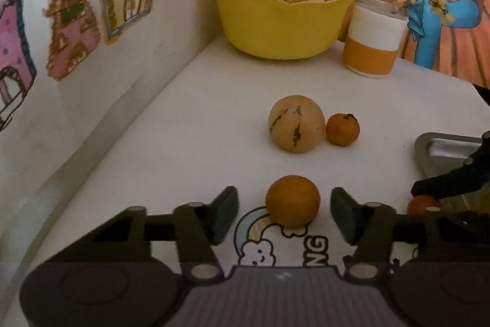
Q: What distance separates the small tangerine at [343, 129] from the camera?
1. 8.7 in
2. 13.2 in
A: 1
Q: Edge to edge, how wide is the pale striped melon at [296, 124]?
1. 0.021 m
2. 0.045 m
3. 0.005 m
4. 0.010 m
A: 2
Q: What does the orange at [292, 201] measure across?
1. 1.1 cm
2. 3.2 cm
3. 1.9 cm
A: 2
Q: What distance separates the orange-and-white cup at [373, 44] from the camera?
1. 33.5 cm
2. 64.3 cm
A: 1
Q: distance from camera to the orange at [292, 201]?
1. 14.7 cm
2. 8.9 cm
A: 1
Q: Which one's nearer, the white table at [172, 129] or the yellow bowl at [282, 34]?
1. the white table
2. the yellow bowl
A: 1
